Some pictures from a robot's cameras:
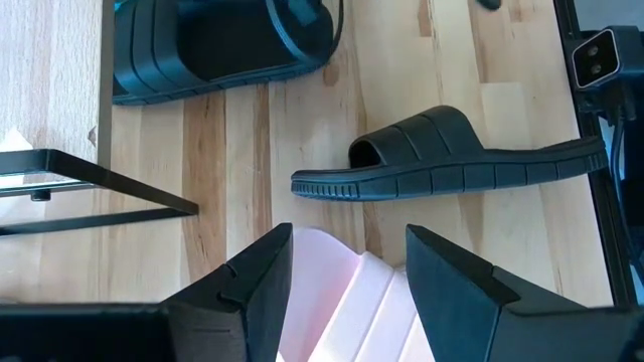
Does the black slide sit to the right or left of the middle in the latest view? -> Right.
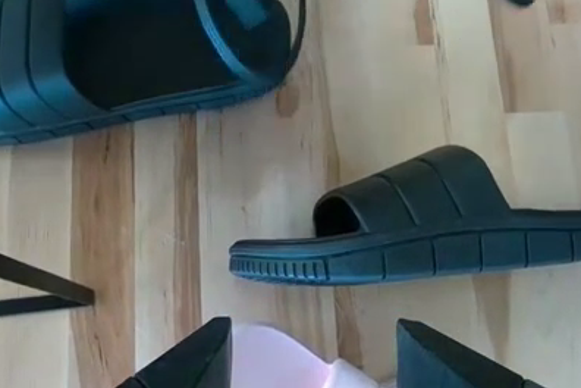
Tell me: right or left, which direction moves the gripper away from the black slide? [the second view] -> Left.
